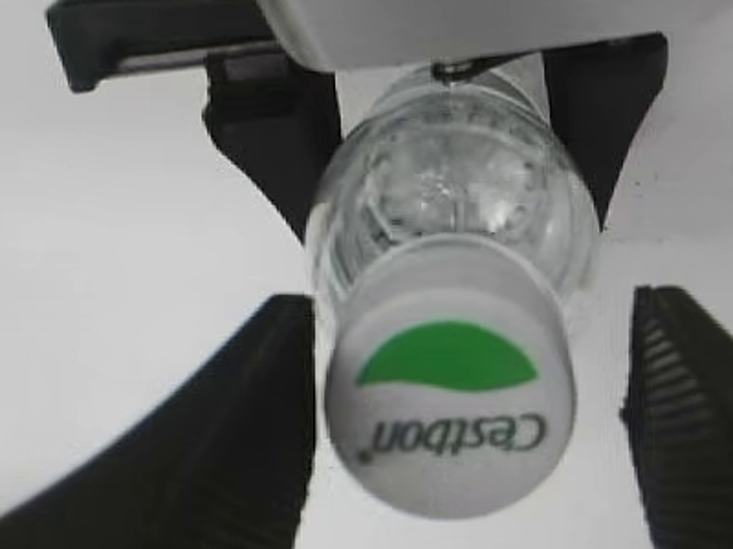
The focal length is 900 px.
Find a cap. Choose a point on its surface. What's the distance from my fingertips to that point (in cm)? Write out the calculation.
Where the fingertips would meet: pixel (476, 357), depth: about 12.1 cm
Cap: pixel (446, 396), depth: about 10.8 cm
Forward = object depth - fingertip depth = 10.8 - 12.1 = -1.3 cm
Right of the fingertips: about -0.3 cm
Down from the fingertips: about 0.2 cm
Total distance = sqrt(forward^2 + right^2 + down^2) = sqrt((-1.3)^2 + (-0.3)^2 + 0.2^2) = 1.3 cm
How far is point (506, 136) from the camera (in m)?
0.168
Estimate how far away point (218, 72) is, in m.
0.196
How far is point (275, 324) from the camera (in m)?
0.105
